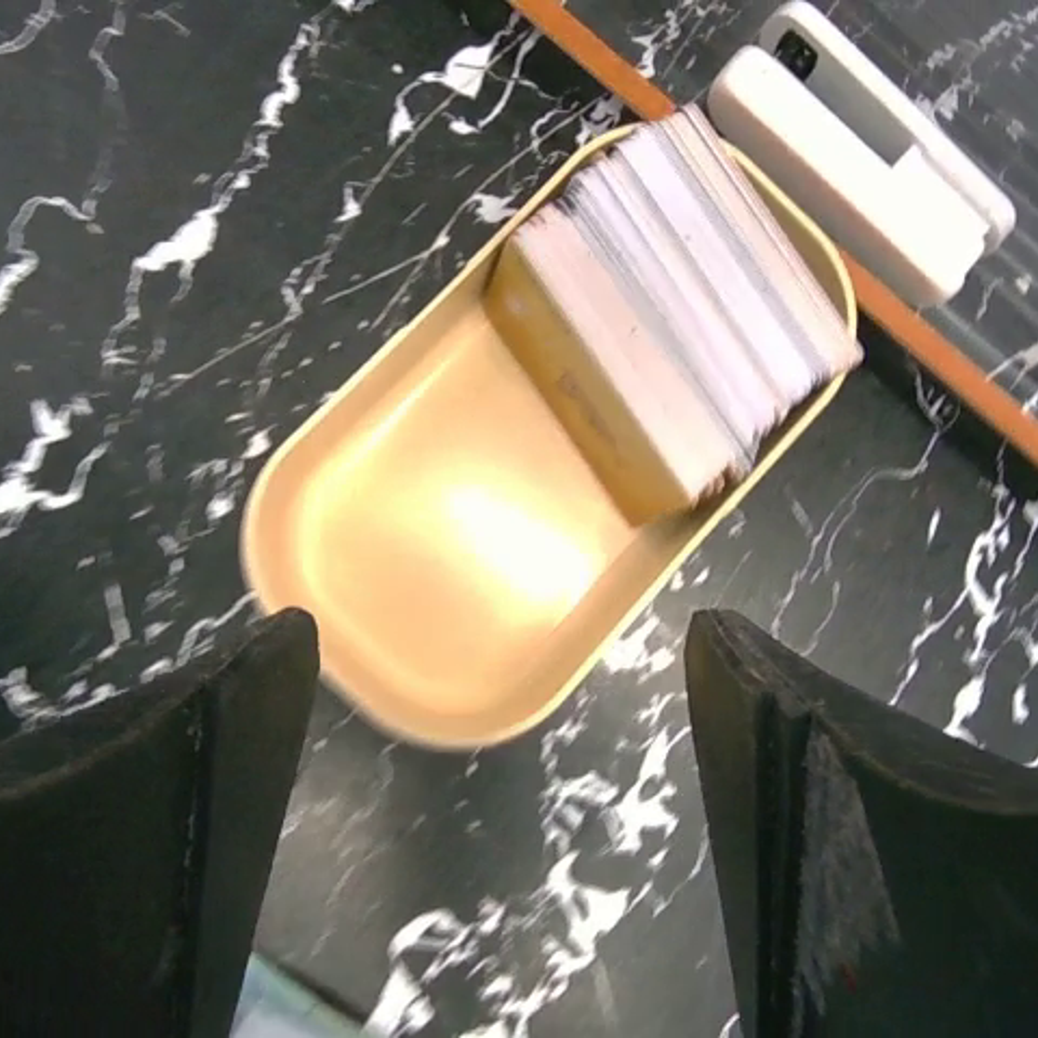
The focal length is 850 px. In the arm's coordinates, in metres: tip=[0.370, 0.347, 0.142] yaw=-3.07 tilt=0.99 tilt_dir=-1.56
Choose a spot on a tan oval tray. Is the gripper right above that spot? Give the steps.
Tan oval tray: pixel (466, 563)
Going straight down, the gripper lands at: (476, 620)
Offset right in the image ≈ -0.003 m
Offset up in the image ≈ 0.017 m
Image right, in the arm's axes = (cos(yaw), sin(yaw)) = (cos(-3.07), sin(-3.07)) = (-0.997, -0.072)
Image up, in the arm's axes = (-sin(yaw), cos(yaw)) = (0.072, -0.997)
Move = offset right × image right + offset up × image up = -0.003 × (-0.997, -0.072) + 0.017 × (0.072, -0.997) = (0.004, -0.017) m
Target = tip + move = (0.370, 0.347) + (0.004, -0.017) = (0.374, 0.330) m
Distance to move = √(0.004² + (-0.017)²) = 0.017 m
Lined up (within 0.02 m)? 0.017 < 0.02, so yes
